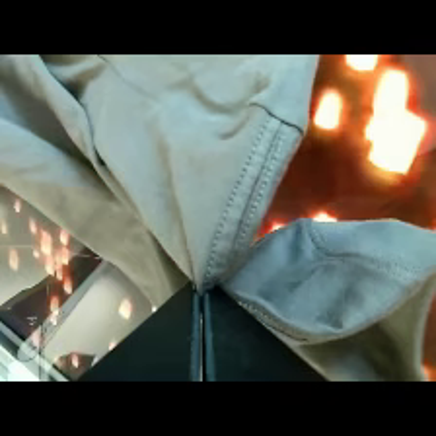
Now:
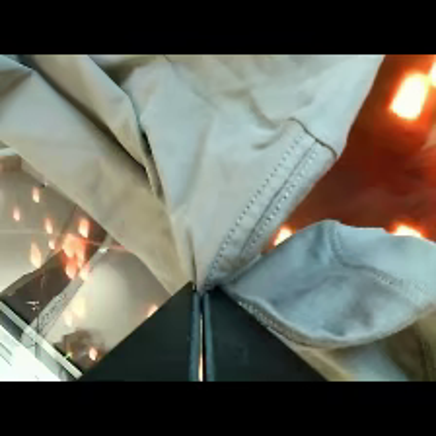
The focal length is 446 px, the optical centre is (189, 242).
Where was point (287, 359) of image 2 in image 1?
on the gripper
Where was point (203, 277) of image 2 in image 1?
moved
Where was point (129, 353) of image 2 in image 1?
on the gripper
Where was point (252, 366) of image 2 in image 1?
on the gripper
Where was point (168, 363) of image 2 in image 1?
on the gripper
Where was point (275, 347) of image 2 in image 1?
on the gripper
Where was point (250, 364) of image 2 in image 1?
on the gripper
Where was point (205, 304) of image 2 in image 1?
on the gripper
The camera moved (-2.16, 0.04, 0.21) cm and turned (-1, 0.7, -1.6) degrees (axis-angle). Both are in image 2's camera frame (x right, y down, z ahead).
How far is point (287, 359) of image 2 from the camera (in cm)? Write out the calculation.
Same point in image 1: it moves with the camera, so can't triangulate
Depth by eye ≈ 10.7 cm
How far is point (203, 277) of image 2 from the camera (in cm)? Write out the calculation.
Same point in image 1: it moved, so can't triangulate
Depth by eye ≈ 15.1 cm
